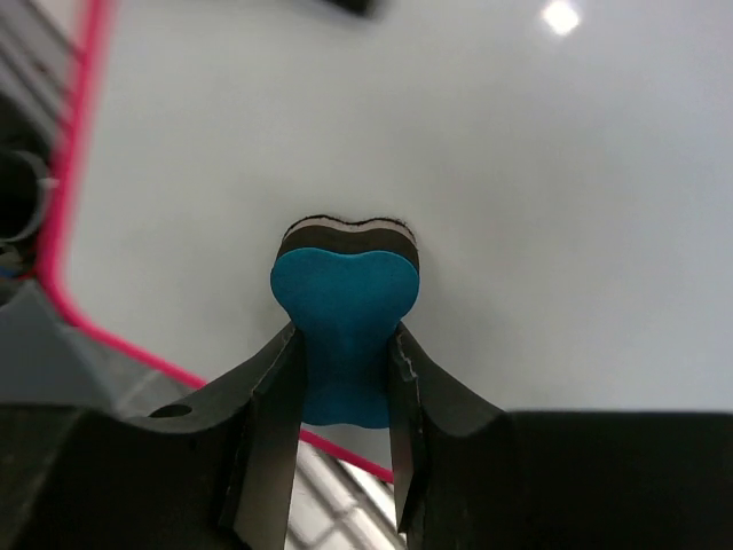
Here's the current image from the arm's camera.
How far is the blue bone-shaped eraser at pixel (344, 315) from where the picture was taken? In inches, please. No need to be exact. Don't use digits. five inches
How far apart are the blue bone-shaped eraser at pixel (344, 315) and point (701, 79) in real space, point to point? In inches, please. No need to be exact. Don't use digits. four inches
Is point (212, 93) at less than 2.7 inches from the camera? no
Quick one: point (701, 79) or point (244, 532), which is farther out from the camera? point (701, 79)
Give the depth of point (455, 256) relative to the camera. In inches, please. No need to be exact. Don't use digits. six inches
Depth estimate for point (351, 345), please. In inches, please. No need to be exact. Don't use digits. five inches
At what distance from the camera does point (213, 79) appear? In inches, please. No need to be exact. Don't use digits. five inches
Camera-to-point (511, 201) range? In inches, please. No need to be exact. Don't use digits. five inches
